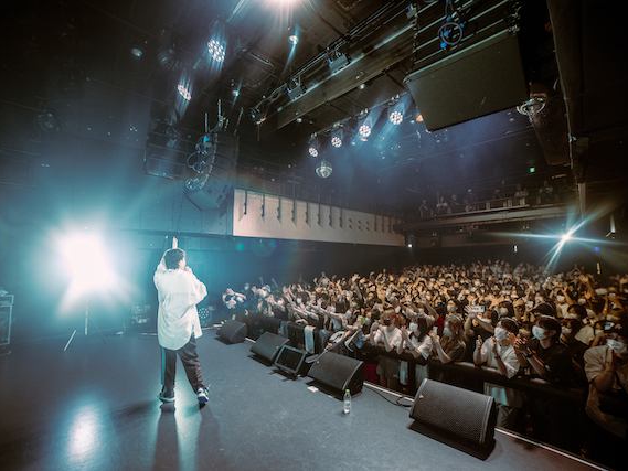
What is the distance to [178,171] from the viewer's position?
6954mm

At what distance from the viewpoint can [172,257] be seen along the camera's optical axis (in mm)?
2873

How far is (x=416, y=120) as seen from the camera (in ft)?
19.8

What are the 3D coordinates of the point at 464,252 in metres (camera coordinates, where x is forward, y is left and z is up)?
(13.52, -7.56, -0.83)

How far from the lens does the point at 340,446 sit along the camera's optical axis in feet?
7.20

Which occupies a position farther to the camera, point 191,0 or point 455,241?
point 455,241

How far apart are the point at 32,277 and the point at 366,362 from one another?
7.10 m

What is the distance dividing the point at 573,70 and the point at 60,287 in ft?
29.4

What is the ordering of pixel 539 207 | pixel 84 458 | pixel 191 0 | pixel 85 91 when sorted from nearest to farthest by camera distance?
pixel 84 458 → pixel 191 0 → pixel 85 91 → pixel 539 207

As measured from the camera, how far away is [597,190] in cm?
491

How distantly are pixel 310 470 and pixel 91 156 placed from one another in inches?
289

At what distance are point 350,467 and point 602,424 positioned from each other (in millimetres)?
2022

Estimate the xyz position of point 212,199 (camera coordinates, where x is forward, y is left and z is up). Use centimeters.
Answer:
(622, 236, 84)

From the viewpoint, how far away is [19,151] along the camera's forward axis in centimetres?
535

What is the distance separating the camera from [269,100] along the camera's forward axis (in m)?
5.58

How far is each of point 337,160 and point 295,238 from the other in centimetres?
382

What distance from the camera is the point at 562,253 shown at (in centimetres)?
1134

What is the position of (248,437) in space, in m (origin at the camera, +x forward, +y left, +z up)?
(2.32, 0.57, -1.75)

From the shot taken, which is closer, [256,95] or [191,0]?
[191,0]

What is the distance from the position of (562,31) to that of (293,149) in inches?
322

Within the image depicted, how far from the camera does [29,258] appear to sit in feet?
18.6

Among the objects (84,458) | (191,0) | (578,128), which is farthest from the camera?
(191,0)

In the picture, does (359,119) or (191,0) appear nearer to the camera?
(191,0)
